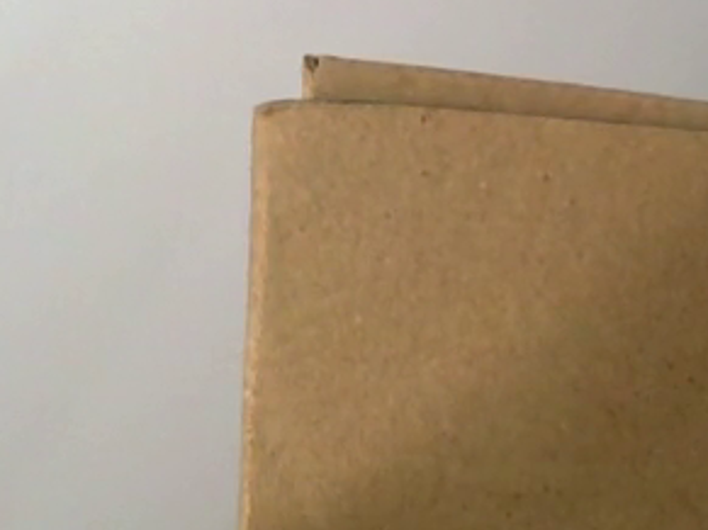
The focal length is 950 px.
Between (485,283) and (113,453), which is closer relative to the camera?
(485,283)

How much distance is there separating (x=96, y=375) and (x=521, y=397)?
24.05 inches

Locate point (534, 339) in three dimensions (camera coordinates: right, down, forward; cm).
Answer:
(1.4, 0.6, 7.3)

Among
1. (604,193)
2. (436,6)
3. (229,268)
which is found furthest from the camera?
(229,268)

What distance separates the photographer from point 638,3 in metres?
0.521

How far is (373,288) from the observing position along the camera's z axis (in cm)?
7.4

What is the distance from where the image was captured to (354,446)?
0.249ft

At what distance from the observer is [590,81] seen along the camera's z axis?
0.545 m

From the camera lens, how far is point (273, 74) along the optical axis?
0.547 metres

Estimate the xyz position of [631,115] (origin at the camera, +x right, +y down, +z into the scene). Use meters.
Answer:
(0.022, -0.012, 0.072)

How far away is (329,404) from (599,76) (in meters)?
0.504

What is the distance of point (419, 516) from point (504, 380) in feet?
0.043

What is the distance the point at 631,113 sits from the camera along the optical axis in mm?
72

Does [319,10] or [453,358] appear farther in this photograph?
[319,10]

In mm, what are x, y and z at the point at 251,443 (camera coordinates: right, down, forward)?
(-8, 14, 77)

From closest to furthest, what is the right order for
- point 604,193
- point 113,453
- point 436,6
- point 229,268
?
1. point 604,193
2. point 436,6
3. point 229,268
4. point 113,453

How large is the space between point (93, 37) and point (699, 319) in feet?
1.678

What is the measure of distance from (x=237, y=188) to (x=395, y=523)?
0.517 metres

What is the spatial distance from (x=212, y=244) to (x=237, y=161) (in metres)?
0.058

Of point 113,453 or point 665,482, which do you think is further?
point 113,453

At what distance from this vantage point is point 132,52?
21.37 inches

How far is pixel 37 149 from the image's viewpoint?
0.573m

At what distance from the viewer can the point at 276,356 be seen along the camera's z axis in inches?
2.98
